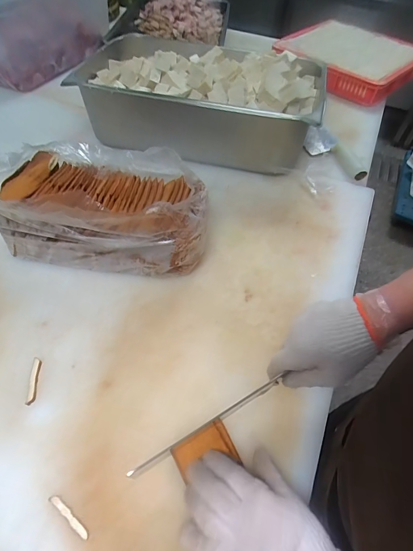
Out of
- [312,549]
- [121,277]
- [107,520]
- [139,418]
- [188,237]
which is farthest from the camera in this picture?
[121,277]

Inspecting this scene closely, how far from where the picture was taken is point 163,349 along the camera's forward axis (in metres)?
0.466

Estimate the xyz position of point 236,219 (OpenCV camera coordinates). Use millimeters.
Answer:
(58, -110, 634)

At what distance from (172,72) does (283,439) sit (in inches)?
26.96

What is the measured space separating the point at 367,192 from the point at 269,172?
0.209m

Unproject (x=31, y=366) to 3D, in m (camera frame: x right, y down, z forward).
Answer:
(-0.240, 0.125, 0.442)

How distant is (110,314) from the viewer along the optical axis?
50.2 cm

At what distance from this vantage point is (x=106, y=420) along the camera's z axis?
403 mm

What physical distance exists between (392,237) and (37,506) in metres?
1.776

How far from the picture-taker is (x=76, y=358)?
1.496 feet

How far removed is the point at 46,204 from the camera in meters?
0.391

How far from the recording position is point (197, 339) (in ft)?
1.552

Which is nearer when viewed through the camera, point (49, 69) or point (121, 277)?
point (121, 277)

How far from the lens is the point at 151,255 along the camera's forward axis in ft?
1.599

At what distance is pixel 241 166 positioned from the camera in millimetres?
728

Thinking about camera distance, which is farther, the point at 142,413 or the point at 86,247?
the point at 86,247

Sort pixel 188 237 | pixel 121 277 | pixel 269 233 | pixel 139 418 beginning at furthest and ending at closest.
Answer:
pixel 269 233, pixel 121 277, pixel 188 237, pixel 139 418

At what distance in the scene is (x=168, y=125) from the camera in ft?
2.198

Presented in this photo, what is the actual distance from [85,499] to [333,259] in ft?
1.647

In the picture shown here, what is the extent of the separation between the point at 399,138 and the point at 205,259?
205.9 centimetres

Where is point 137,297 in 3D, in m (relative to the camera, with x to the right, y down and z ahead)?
(-0.112, 0.035, 0.520)

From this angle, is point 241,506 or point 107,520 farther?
point 107,520

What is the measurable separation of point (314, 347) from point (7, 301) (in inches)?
18.19
